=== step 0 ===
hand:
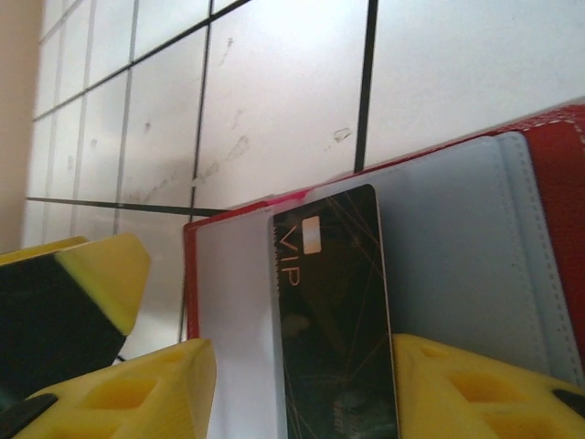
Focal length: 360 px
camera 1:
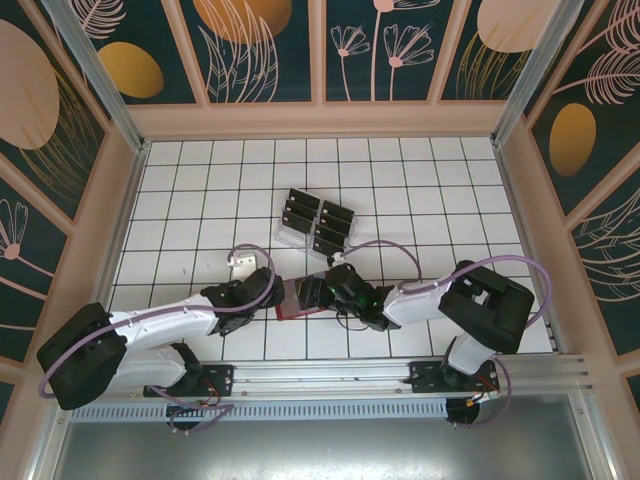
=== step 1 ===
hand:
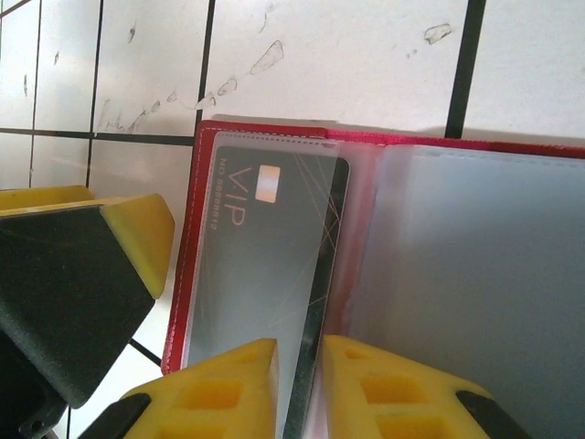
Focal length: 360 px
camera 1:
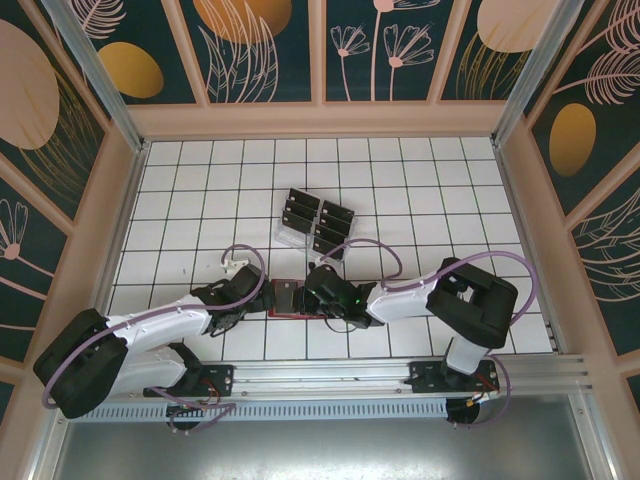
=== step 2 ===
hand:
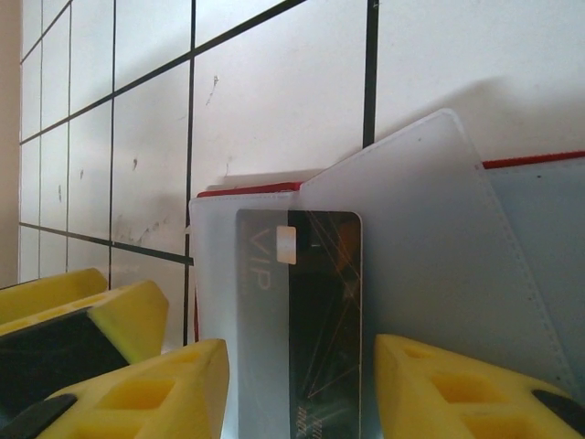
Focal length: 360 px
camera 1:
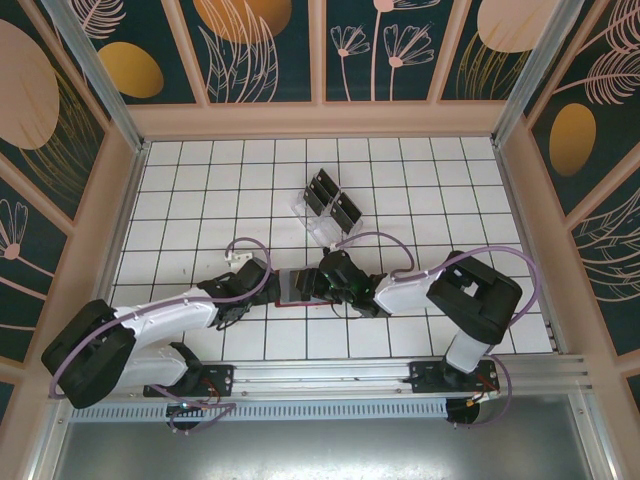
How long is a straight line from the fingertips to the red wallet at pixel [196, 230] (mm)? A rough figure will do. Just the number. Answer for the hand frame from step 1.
75
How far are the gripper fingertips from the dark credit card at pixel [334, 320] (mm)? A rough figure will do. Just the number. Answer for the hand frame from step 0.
14
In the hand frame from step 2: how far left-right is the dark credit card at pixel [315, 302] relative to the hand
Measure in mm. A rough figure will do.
right: 5
